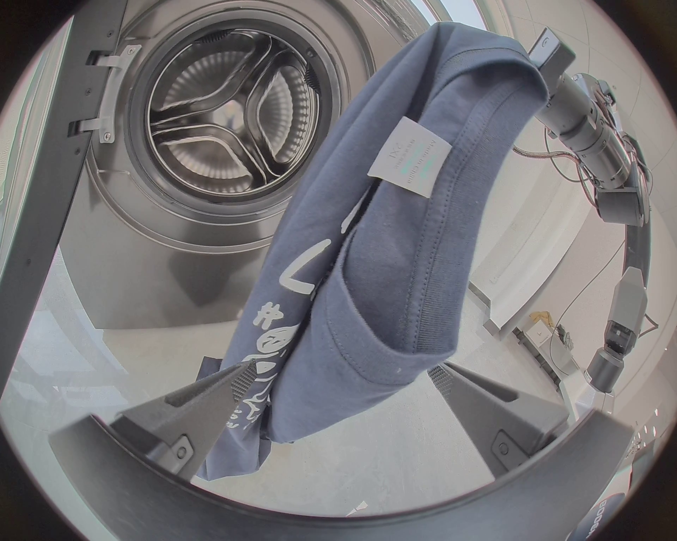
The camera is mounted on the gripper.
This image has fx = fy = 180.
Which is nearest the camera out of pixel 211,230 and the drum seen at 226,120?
pixel 211,230

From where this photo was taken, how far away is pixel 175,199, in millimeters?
about 203 millimeters

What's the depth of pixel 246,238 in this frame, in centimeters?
about 31.7 centimeters

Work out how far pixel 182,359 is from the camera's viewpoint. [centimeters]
about 30.7 centimeters

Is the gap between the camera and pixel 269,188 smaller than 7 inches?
no

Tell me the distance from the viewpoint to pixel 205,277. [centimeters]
about 31.0 centimeters

